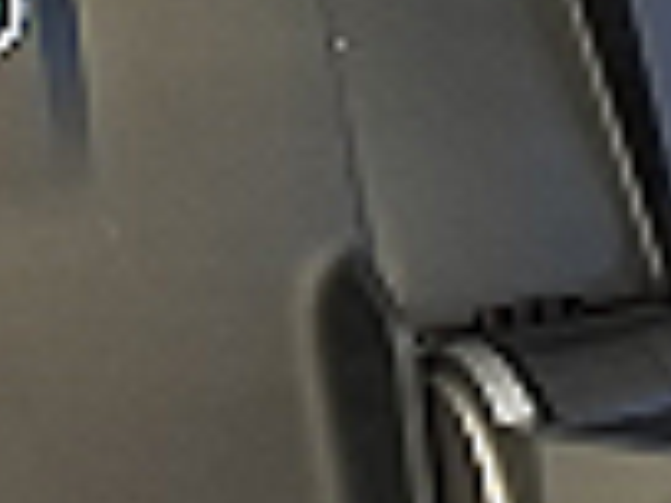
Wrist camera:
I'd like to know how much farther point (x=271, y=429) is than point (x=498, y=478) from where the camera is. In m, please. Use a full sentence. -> In this image, point (x=271, y=429) is behind point (x=498, y=478) by roughly 0.059 meters.
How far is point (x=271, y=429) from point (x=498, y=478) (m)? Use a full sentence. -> The 3D distance between point (x=271, y=429) and point (x=498, y=478) comes to 0.111 meters.
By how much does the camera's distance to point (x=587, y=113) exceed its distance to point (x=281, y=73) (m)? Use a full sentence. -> How much farther point (x=587, y=113) is than point (x=281, y=73) from the camera: 0.086 meters.
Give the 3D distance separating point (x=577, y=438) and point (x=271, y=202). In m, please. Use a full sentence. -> The actual distance between point (x=577, y=438) and point (x=271, y=202) is close to 0.185 meters.
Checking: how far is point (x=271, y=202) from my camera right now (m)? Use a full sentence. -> Point (x=271, y=202) appears at a camera distance of 0.438 meters.
